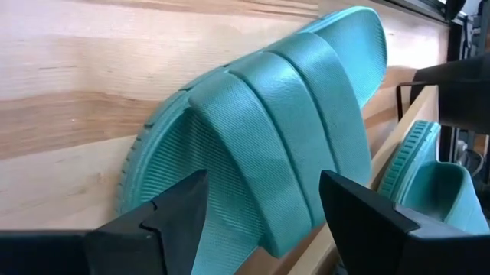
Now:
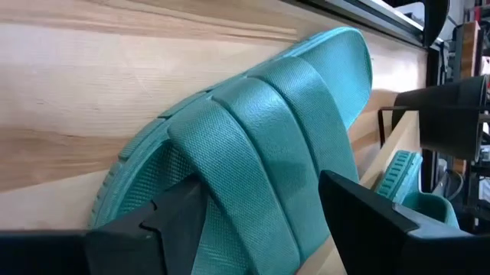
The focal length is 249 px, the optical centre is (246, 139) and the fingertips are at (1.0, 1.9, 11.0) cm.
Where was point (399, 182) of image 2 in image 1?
[417, 147]
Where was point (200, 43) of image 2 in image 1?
[232, 18]
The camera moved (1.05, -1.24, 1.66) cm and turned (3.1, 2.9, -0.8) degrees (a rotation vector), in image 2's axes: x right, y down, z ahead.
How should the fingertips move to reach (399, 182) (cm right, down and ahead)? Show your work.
In image 1: (417, 147)
Lens distortion: small
Corrected for the turn = (417, 147) rotated by (-3.1, -2.9, 0.8) degrees = (399, 162)
Disparity in y = 162 - 182 = -20 px
Pixels from centre = 162 - 139 = 23 px
Depth = (focal length * move down - pixels from centre * move ahead) / disparity = (249 * (-1.24) - 23 * 1.66) / (-20) = (-308.76 - 38.18) / (-20) = -346.94 / (-20) = 17.3 cm
Right of the camera = (x - centre x) * depth / focal length = (399 - 246) * 17.3 / 249 = 10.6 cm
Down from the camera = (y - centre y) * depth / focal length = (182 - 139) * 17.3 / 249 = 3.0 cm
From the fingertips = (right, down, depth) - fingertips = (10.6, 3.0, 17.3) - (1.0, 1.9, 11.0) = (9.6, 1.1, 6.3) cm
Between the fingers? no
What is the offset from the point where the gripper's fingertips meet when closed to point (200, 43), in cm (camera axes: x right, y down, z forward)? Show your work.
In image 1: (232, 18)
Lens distortion: small
Corrected for the turn = (232, 18) rotated by (-3.1, -2.9, 0.8) degrees = (221, 34)
Disparity in x = 221 - 200 = 21 px
Pixels from centre = 221 - 246 = -25 px
Depth = (focal length * move right - pixels from centre * move ahead) / disparity = (249 * 1.05 - (-25) * 1.66) / 21 = (261.45 - (-41.5)) / 21 = 302.95 / 21 = 14.4 cm
Right of the camera = (x - centre x) * depth / focal length = (200 - 246) * 14.4 / 249 = -2.7 cm
Down from the camera = (y - centre y) * depth / focal length = (43 - 139) * 14.4 / 249 = -5.6 cm
From the fingertips = (right, down, depth) - fingertips = (-2.7, -5.6, 14.4) - (1.0, 1.9, 11.0) = (-3.7, -7.5, 3.4) cm
Between the fingers? no
